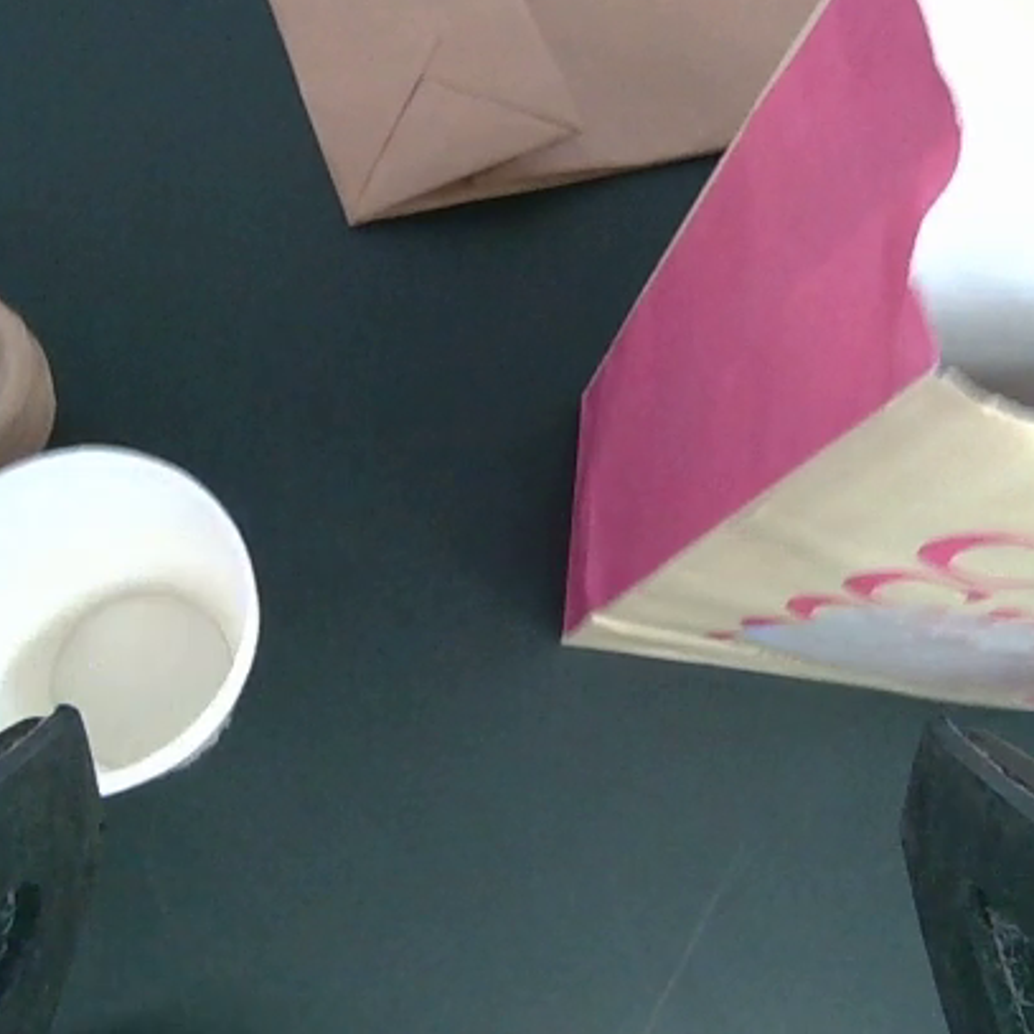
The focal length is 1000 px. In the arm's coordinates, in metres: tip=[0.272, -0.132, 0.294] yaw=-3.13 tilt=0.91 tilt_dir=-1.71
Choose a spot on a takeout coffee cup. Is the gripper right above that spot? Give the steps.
Takeout coffee cup: pixel (85, 580)
Where the gripper would land: (354, 870)
Offset right in the picture ≈ -0.097 m
Offset up in the picture ≈ 0.085 m
Picture right, in the arm's axes = (cos(yaw), sin(yaw)) = (cos(-3.13), sin(-3.13)) = (-1.000, -0.012)
Picture up, in the arm's axes = (-sin(yaw), cos(yaw)) = (0.012, -1.000)
Move = offset right × picture right + offset up × picture up = -0.097 × (-1.000, -0.012) + 0.085 × (0.012, -1.000) = (0.098, -0.084) m
New position = tip + move = (0.272, -0.132) + (0.098, -0.084) = (0.370, -0.216) m
Distance to move = √(0.098² + (-0.084)²) = 0.129 m
Lined up (within 0.02 m)? 0.129 ≥ 0.02, so no
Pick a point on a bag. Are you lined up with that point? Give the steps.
Bag: pixel (809, 501)
Where the gripper would land: (354, 870)
Offset right in the picture ≈ 0.078 m
Offset up in the picture ≈ 0.065 m
Picture right, in the arm's axes = (cos(yaw), sin(yaw)) = (cos(-3.13), sin(-3.13)) = (-1.000, -0.012)
Picture up, in the arm's axes = (-sin(yaw), cos(yaw)) = (0.012, -1.000)
Move = offset right × picture right + offset up × picture up = 0.078 × (-1.000, -0.012) + 0.065 × (0.012, -1.000) = (-0.077, -0.066) m
New position = tip + move = (0.272, -0.132) + (-0.077, -0.066) = (0.195, -0.198) m
Distance to move = √((-0.077)² + (-0.066)²) = 0.101 m
Lined up (within 0.02 m)? 0.101 ≥ 0.02, so no
